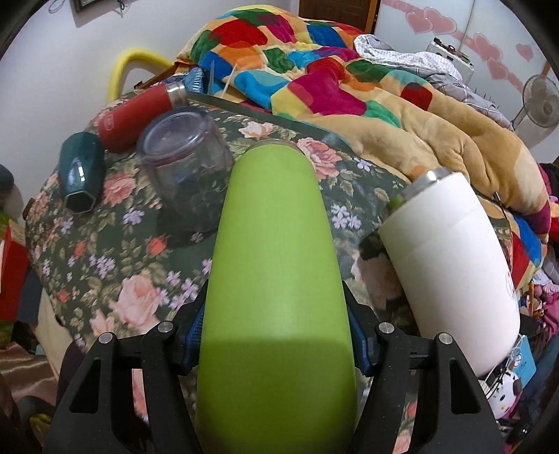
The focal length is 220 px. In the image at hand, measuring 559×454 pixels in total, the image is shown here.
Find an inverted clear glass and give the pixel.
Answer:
[185, 175]

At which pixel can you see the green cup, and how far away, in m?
(276,265), 0.077 m

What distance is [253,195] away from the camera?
10.2 centimetres

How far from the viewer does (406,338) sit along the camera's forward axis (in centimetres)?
6.3

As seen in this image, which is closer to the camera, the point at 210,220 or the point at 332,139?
the point at 210,220

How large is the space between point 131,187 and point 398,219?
253mm

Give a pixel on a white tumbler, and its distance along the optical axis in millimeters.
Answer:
(451, 265), 88 millimeters

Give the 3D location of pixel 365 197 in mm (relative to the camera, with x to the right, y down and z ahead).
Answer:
(84, -30, 180)

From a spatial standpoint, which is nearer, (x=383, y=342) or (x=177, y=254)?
(x=383, y=342)

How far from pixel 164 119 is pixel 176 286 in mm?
126

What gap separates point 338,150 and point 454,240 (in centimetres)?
14.9

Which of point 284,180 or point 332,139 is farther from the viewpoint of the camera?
point 332,139

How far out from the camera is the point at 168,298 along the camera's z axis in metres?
0.154

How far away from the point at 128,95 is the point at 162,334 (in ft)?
2.184

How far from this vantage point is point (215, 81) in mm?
416

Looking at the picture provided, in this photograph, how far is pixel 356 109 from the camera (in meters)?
0.379

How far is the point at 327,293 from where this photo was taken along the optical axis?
7.5 cm

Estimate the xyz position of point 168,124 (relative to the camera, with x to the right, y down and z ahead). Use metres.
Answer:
(-0.068, -0.070, 0.118)

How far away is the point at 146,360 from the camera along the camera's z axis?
0.056 meters

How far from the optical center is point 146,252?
170mm
